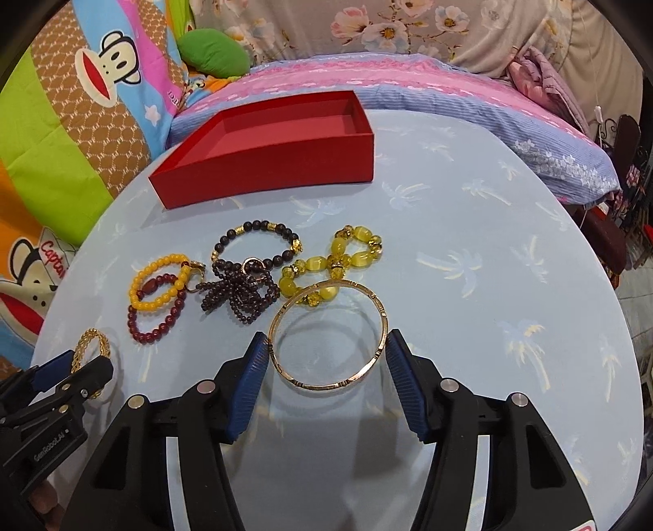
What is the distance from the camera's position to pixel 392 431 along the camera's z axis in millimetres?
107

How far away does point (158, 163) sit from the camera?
14.68 inches

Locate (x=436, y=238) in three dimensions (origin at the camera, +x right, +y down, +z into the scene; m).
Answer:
(0.084, -0.028, 0.181)

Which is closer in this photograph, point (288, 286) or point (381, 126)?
point (288, 286)

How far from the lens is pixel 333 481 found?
0.094 metres

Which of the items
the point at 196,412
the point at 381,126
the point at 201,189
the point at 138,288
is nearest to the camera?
the point at 196,412

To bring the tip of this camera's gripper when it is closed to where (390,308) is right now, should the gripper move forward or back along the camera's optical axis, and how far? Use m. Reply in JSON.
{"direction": "forward", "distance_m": 0.022}

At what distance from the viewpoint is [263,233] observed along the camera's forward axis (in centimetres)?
20.3

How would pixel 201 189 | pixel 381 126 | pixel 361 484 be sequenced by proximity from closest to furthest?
pixel 361 484 < pixel 201 189 < pixel 381 126

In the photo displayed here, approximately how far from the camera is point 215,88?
613 millimetres

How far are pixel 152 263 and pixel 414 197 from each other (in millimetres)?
248

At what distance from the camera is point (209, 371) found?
13.5cm

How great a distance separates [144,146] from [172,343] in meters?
0.464

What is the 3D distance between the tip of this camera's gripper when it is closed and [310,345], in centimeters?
1.7

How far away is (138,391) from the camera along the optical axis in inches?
4.93

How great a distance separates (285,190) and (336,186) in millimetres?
49

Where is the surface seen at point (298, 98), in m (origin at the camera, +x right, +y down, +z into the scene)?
(-0.049, -0.297, 0.350)

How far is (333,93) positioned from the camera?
343mm

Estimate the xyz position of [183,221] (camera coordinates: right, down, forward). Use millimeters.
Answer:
(-151, -55, 231)

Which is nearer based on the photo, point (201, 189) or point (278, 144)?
point (278, 144)

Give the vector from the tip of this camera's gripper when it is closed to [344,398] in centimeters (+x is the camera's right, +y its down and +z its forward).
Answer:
(0.8, 2.8, -0.8)

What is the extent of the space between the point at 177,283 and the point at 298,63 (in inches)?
42.82

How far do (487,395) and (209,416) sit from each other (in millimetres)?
136

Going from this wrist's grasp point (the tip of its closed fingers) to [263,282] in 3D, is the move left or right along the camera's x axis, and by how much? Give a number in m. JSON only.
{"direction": "left", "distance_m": 0.045}

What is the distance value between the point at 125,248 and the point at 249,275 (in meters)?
0.192

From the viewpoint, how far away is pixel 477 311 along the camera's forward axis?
0.141 meters

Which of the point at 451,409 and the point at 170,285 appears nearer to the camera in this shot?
the point at 451,409
